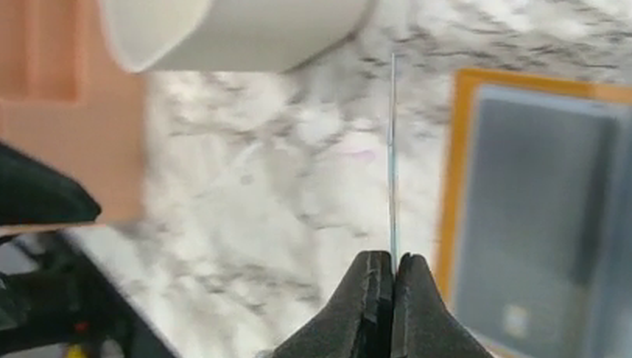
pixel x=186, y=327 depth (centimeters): 45.9
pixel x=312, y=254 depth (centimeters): 34.3
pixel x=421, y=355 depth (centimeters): 8.6
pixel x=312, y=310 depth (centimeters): 34.6
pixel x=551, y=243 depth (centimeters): 21.6
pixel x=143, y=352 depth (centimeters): 51.5
